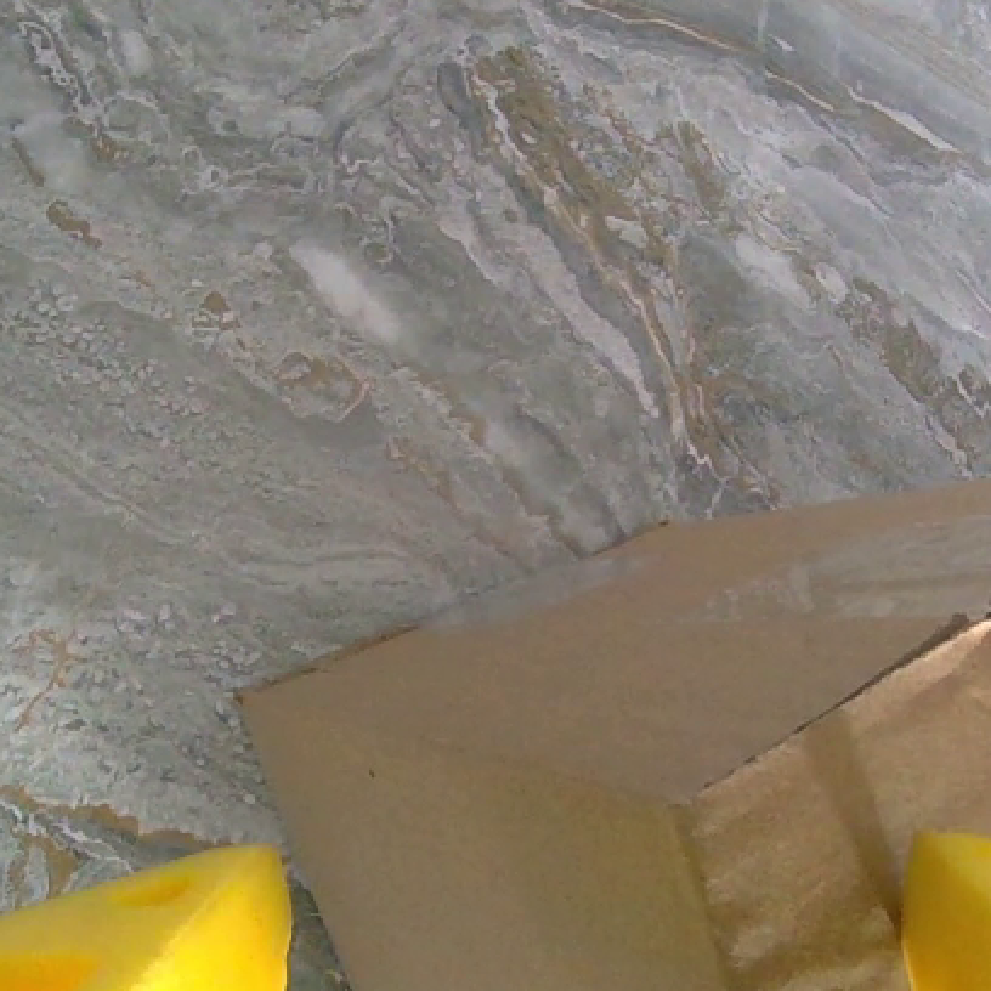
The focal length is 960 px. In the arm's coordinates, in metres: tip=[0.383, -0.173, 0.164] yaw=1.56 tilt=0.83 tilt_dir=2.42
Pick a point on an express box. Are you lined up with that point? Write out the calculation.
Express box: pixel (589, 754)
Spot straight below the gripper: (588, 892)
Offset right in the picture ≈ 0.005 m
Offset up in the picture ≈ 0.012 m
Picture right, in the arm's axes = (cos(yaw), sin(yaw)) = (cos(1.56), sin(1.56)) = (0.011, 1.000)
Picture up, in the arm's axes = (-sin(yaw), cos(yaw)) = (-1.000, 0.011)
Move = offset right * picture right + offset up * picture up = 0.005 * (0.011, 1.000) + 0.012 * (-1.000, 0.011) = (-0.012, 0.005) m
New position = tip + move = (0.383, -0.173) + (-0.012, 0.005) = (0.371, -0.168) m
Length of the move = sqrt((-0.012)^2 + 0.005^2) = 0.013 m
Lined up (within 0.02 m)? 0.013 < 0.02, so yes
